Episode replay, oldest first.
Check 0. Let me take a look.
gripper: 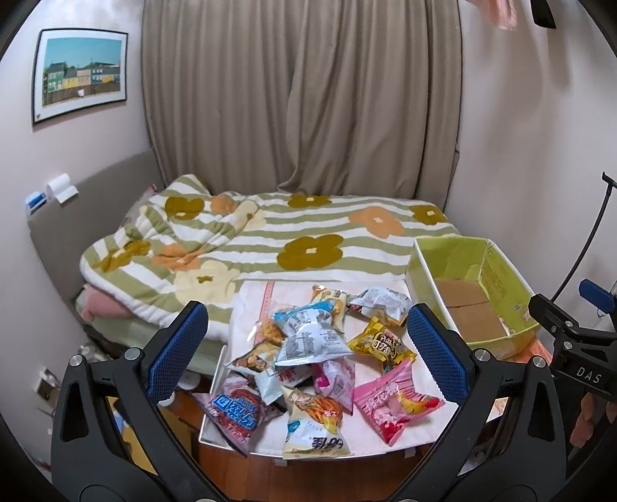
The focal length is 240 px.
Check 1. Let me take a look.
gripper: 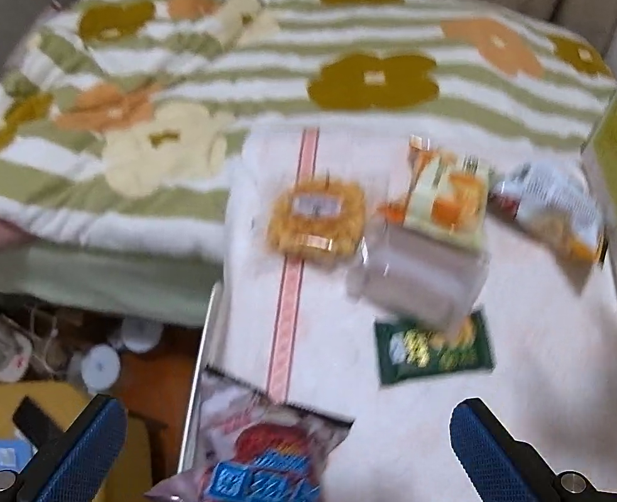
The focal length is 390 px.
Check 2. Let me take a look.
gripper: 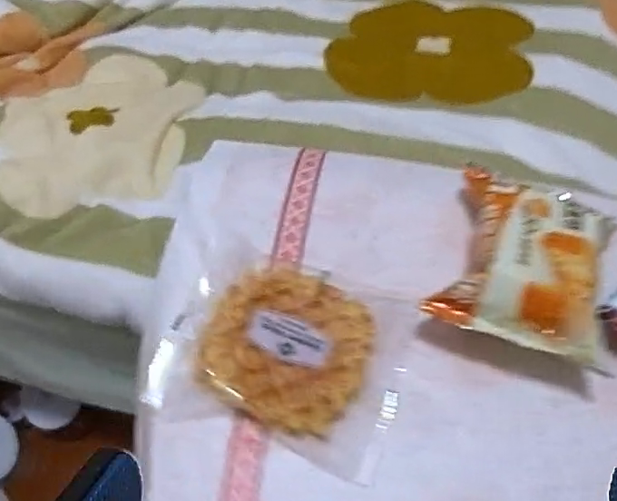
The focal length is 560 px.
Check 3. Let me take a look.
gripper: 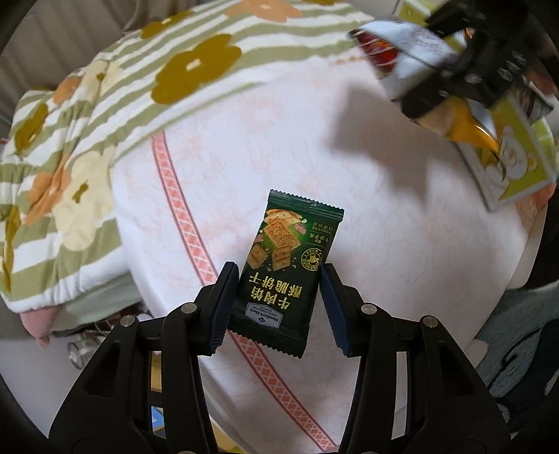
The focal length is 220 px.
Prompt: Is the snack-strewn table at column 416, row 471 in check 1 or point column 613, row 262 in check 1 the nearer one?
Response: The snack-strewn table at column 416, row 471 in check 1, by the look of it.

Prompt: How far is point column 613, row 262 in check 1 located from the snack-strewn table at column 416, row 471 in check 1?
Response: Close to 30.7 centimeters.

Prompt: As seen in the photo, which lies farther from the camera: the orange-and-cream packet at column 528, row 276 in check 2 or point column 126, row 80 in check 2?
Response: Probably point column 126, row 80 in check 2.

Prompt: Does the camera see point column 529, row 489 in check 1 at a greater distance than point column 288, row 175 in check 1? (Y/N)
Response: N

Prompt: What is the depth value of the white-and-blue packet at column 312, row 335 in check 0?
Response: Roughly 33.0 centimeters from the viewpoint.

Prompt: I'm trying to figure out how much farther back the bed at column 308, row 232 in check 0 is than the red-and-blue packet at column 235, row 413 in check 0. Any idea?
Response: Roughly 88.4 centimeters.

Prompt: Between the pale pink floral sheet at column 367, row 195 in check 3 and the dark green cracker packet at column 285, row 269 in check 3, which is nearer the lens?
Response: The dark green cracker packet is closest.

